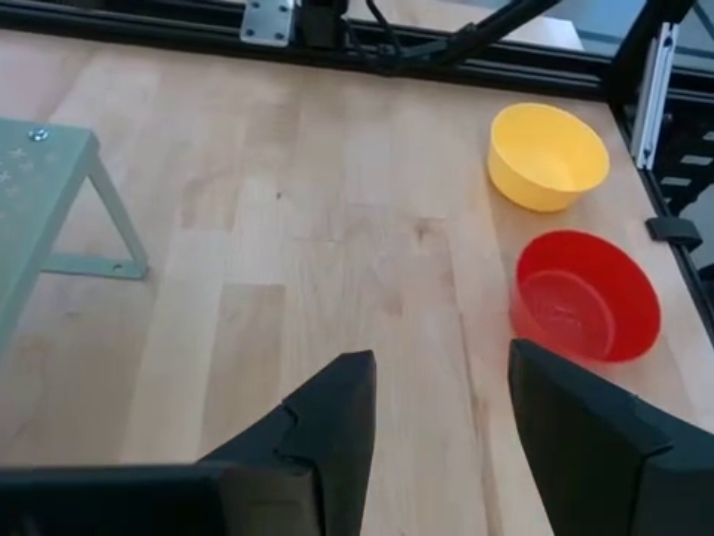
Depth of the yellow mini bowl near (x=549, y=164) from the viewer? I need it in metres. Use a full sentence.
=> The distance between the lens and the yellow mini bowl near (x=549, y=164) is 0.504 m.
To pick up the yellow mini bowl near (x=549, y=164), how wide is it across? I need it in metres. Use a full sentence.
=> Measured across, the yellow mini bowl near (x=549, y=164) comes to 0.118 m.
